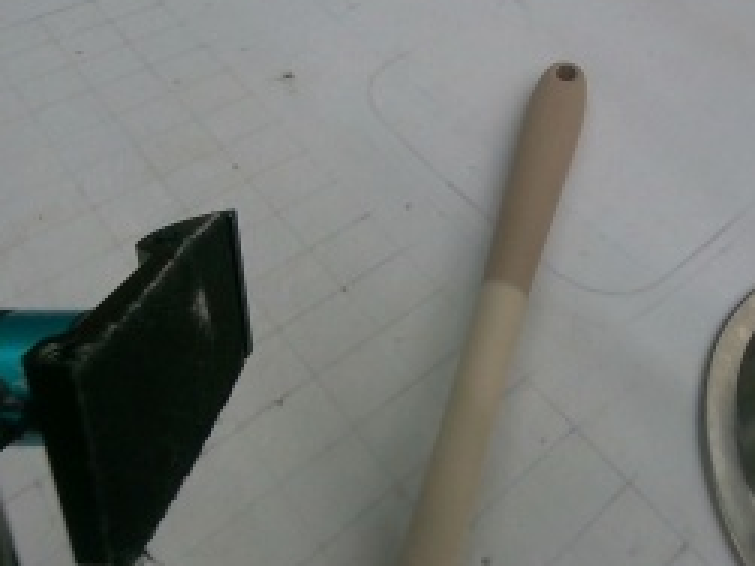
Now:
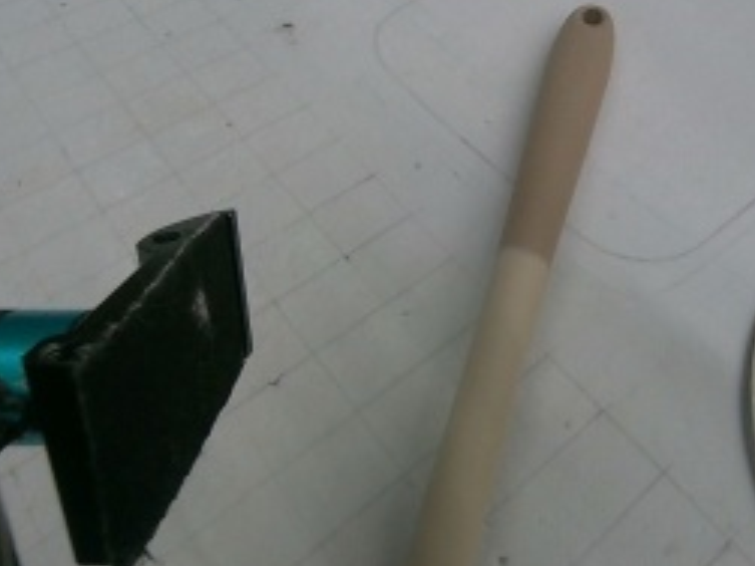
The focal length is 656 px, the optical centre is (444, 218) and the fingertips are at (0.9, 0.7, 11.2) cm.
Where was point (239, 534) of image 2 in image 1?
[244, 539]
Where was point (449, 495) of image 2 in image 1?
[440, 498]
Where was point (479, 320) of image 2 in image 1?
[465, 346]
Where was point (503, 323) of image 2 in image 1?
[487, 348]
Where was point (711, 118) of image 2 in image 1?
[672, 166]
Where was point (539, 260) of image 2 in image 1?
[519, 292]
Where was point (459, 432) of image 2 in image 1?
[449, 442]
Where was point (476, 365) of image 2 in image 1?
[463, 386]
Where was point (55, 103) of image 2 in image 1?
[73, 145]
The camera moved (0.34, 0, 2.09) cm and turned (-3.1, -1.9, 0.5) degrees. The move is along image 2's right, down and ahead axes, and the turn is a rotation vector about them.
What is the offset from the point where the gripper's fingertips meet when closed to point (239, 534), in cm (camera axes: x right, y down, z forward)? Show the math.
Same point in image 1: (244, 539)
Lens distortion: small
Corrected for the turn = (244, 539) rotated by (3.1, 1.9, -0.5) degrees = (275, 495)
Shift in y = 495 - 534 = -39 px
Pixels from centre = 495 - 218 = 277 px
Depth = (focal length * move down - pixels from centre * move ahead) / shift = (656 * 0 - 277 * 2.09) / (-39) = (0 - 578.93) / (-39) = -578.93 / (-39) = 14.8 cm
Right of the camera = (x - centre x) * depth / focal length = (239 - 444) * 14.8 / 656 = -4.6 cm
Down from the camera = (y - centre y) * depth / focal length = (534 - 218) * 14.8 / 656 = 7.1 cm
From the fingertips = (right, down, depth) - fingertips = (-4.6, 7.1, 14.8) - (0.9, 0.7, 11.2) = (-5.5, 6.4, 3.6) cm
Between the fingers? no
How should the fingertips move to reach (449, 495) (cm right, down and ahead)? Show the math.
Same point in image 1: (440, 498)
Lens distortion: small
Corrected for the turn = (440, 498) rotated by (3.1, 1.9, -0.5) degrees = (464, 457)
Shift in y = 457 - 495 = -38 px
Pixels from centre = 457 - 218 = 239 px
Depth = (focal length * move down - pixels from centre * move ahead) / shift = (656 * 0 - 239 * 2.09) / (-38) = (0 - 499.51) / (-38) = -499.51 / (-38) = 13.1 cm
Right of the camera = (x - centre x) * depth / focal length = (449 - 444) * 13.1 / 656 = 0.1 cm
Down from the camera = (y - centre y) * depth / focal length = (495 - 218) * 13.1 / 656 = 5.5 cm
From the fingertips = (right, down, depth) - fingertips = (0.1, 5.5, 13.1) - (0.9, 0.7, 11.2) = (-0.8, 4.8, 1.9) cm
Between the fingers? no
